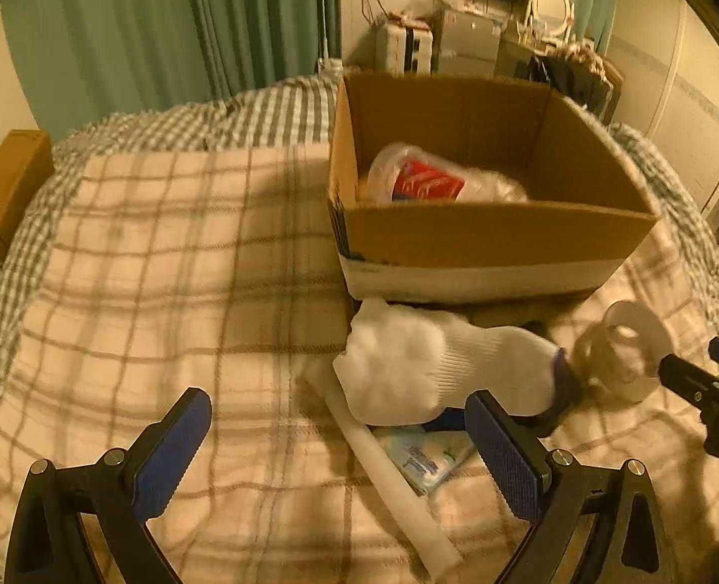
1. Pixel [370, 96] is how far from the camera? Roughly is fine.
9 inches or so.
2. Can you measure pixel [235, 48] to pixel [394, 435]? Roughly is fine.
Approximately 84 inches.
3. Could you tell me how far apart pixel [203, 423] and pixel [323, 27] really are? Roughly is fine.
Around 83 inches.
